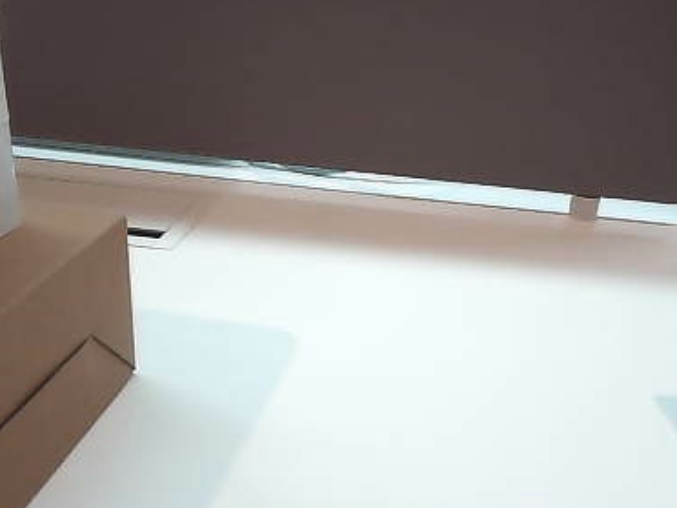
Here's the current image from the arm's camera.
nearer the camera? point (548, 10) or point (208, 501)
point (208, 501)

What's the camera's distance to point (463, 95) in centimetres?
63.0 centimeters

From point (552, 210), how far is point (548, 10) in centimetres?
16.9 centimeters

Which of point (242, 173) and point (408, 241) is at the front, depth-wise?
point (408, 241)

